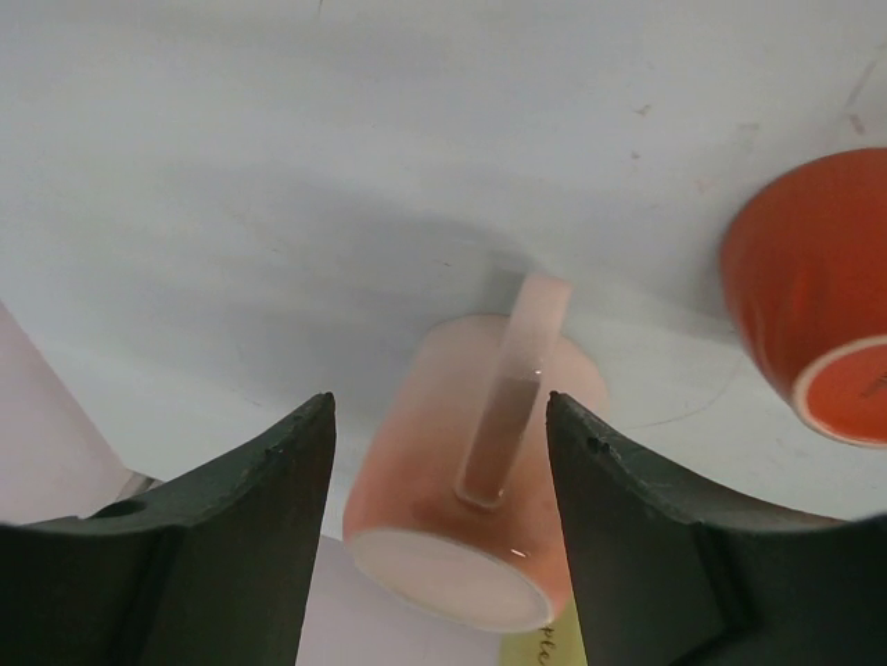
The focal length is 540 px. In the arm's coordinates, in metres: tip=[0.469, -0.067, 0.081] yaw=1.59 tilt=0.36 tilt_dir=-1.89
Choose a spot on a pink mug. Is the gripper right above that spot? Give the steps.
Pink mug: pixel (409, 472)
Where the gripper would land: (503, 265)
Offset right in the picture ≈ -0.009 m
Offset up in the picture ≈ -0.029 m
Picture right, in the arm's axes = (cos(yaw), sin(yaw)) = (cos(1.59), sin(1.59)) = (-0.019, 1.000)
Picture up, in the arm's axes = (-sin(yaw), cos(yaw)) = (-1.000, -0.019)
Move = offset right × picture right + offset up × picture up = -0.009 × (-0.019, 1.000) + (-0.029) × (-1.000, -0.019) = (0.029, -0.008) m
Target = tip + move = (0.469, -0.067) + (0.029, -0.008) = (0.498, -0.075) m
Length of the move = √(0.029² + (-0.008)²) = 0.030 m
Lined up (within 0.02 m)? 0.030 ≥ 0.02, so no
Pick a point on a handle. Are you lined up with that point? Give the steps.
Handle: pixel (510, 389)
Where the gripper would land: (503, 265)
Offset right in the picture ≈ 0.016 m
Offset up in the picture ≈ -0.004 m
Picture right, in the arm's axes = (cos(yaw), sin(yaw)) = (cos(1.59), sin(1.59)) = (-0.019, 1.000)
Picture up, in the arm's axes = (-sin(yaw), cos(yaw)) = (-1.000, -0.019)
Move = offset right × picture right + offset up × picture up = 0.016 × (-0.019, 1.000) + (-0.004) × (-1.000, -0.019) = (0.004, 0.016) m
Target = tip + move = (0.469, -0.067) + (0.004, 0.016) = (0.473, -0.051) m
Length of the move = √(0.004² + 0.016²) = 0.016 m
Lined up (within 0.02 m)? 0.016 < 0.02, so yes
